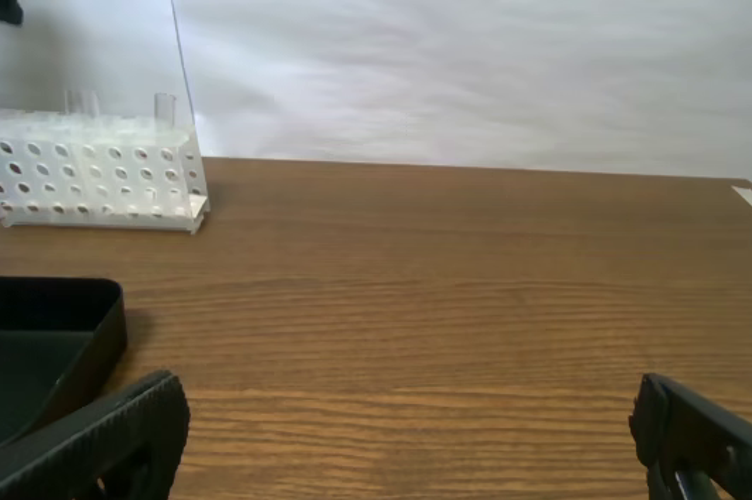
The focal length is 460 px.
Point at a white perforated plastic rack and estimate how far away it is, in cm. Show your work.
Location: (88, 168)
Edges: (78, 113), (89, 225)
Span in the image = sqrt((89 - 78)**2 + (225 - 113)**2) = 113 px
Actual span ~ 10.3 cm
Distance = focal length * actual span / span in the image = 460 * 10.3 / 113 = 41.9 cm
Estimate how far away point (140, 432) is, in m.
0.080
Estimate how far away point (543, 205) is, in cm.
55.5
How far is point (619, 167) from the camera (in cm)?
65.3
